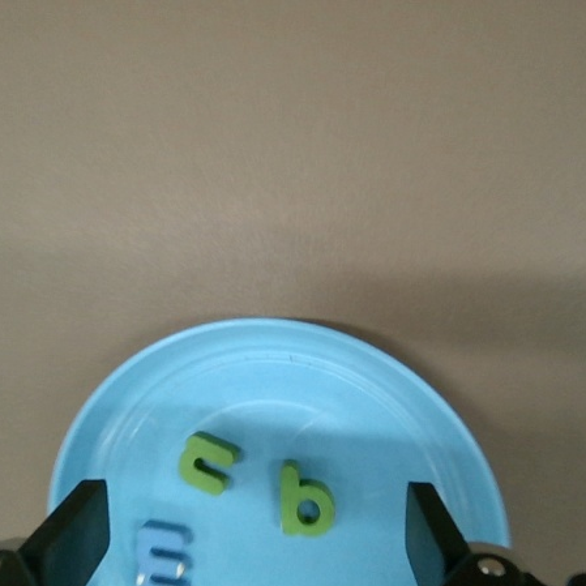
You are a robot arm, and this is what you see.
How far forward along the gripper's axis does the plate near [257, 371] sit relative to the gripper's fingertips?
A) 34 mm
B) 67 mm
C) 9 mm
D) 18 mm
B
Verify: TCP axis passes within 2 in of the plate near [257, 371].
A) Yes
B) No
A
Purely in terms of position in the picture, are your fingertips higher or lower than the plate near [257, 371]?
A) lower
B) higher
A
